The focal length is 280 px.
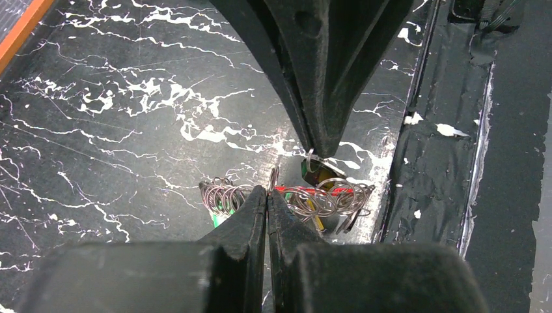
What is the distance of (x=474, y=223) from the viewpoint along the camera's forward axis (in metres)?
0.24

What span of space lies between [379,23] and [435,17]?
0.865 ft

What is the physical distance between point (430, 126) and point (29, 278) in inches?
16.52

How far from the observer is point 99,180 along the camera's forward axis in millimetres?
294

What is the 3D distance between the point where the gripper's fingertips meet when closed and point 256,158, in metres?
0.14

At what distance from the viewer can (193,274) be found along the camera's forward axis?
0.102 ft

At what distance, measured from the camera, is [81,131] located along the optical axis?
31.3cm

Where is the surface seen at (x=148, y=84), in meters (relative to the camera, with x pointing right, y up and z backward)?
(-0.141, 0.086, -0.323)

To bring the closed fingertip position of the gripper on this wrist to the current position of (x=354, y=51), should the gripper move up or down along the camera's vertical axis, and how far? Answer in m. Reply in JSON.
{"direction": "up", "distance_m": 0.060}

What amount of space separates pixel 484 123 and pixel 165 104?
328 mm

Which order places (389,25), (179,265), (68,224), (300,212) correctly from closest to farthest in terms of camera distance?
(179,265) → (389,25) → (300,212) → (68,224)

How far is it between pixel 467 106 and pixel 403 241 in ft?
0.50

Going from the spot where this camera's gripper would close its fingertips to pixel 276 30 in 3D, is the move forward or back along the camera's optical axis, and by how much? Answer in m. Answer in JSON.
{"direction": "back", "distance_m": 0.054}

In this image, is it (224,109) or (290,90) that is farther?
(224,109)

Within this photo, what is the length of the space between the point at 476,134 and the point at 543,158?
5.8 centimetres

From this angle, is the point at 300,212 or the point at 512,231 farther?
the point at 512,231

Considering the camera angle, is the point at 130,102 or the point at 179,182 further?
the point at 130,102

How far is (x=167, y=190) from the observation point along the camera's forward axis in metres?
0.28

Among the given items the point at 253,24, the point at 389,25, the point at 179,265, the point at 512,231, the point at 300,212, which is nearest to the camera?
the point at 179,265

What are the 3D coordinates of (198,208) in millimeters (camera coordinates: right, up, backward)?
(-71, -48, -274)

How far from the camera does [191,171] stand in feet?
0.94

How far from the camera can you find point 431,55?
0.30m

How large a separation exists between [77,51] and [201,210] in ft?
0.87

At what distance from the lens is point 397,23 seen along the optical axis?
0.377ft

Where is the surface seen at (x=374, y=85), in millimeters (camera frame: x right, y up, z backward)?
(109, 77, -294)

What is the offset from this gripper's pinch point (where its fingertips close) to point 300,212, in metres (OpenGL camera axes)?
(0.018, -0.011, -0.003)

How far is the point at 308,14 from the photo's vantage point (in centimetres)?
7.8
